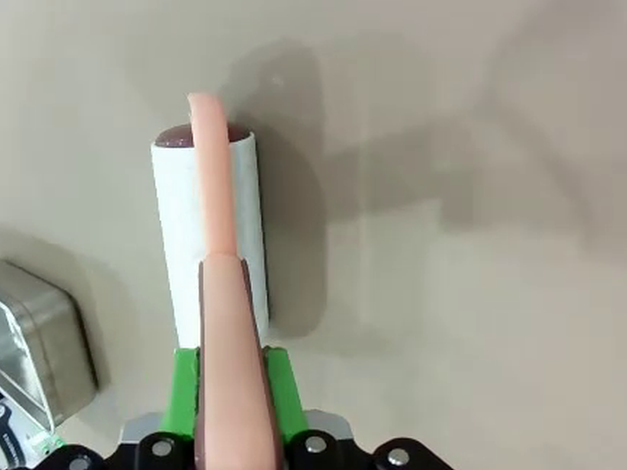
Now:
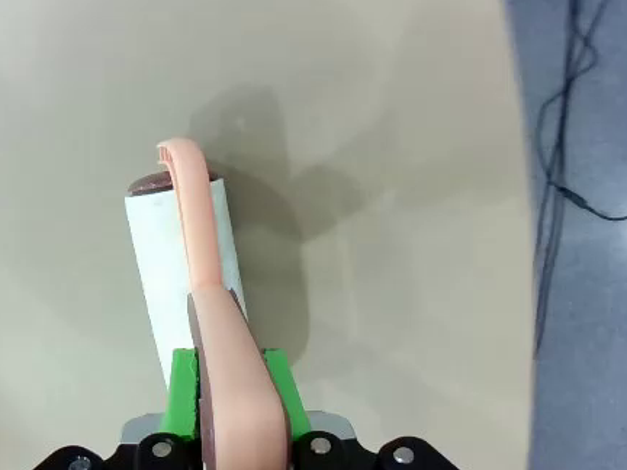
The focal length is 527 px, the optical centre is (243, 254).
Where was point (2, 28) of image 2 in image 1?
out of view
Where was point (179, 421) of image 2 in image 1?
on the gripper
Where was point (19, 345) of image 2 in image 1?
hidden
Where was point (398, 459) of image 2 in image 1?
on the gripper
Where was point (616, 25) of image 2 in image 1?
out of view
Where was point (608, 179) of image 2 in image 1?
out of view
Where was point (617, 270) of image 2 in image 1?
out of view
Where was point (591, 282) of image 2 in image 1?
out of view
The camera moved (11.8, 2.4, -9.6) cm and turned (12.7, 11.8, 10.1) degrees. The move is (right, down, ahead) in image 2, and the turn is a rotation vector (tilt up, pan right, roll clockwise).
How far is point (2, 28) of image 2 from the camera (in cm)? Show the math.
Same point in image 1: out of view, so can't triangulate
Depth by eye ≈ 29.1 cm
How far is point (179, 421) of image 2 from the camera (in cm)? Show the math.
Same point in image 1: it moves with the camera, so can't triangulate
Depth by eye ≈ 12.0 cm
